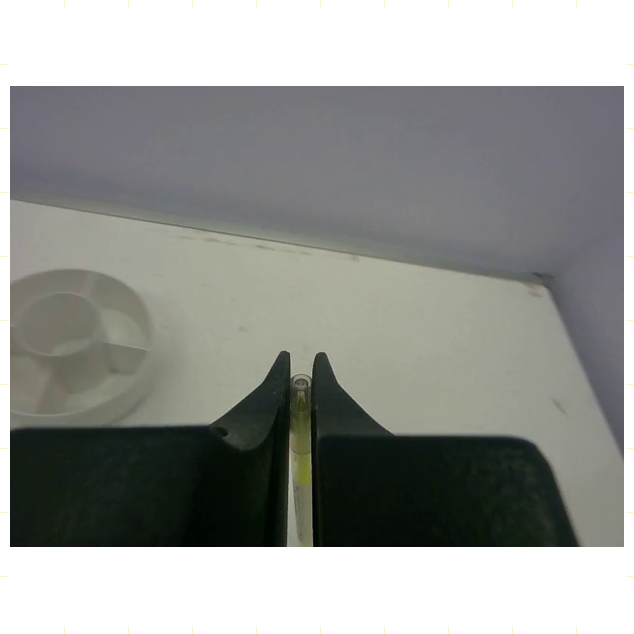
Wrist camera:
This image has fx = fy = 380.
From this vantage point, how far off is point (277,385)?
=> Depth: 11.3 centimetres.
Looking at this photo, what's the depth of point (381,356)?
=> Maybe 57.0 centimetres.
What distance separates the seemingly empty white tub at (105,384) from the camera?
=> The camera is 36.9 centimetres from the seemingly empty white tub at (105,384).
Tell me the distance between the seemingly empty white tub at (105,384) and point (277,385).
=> Straight line: 32.9 centimetres.
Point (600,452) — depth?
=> It's roughly 63.2 centimetres from the lens.
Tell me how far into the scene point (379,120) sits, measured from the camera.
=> I'd say 48.7 centimetres.
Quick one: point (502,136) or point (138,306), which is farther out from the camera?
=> Point (502,136) sits farther back.
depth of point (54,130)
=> I'd say 44.0 centimetres.
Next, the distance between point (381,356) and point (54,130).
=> That's roughly 51.2 centimetres.
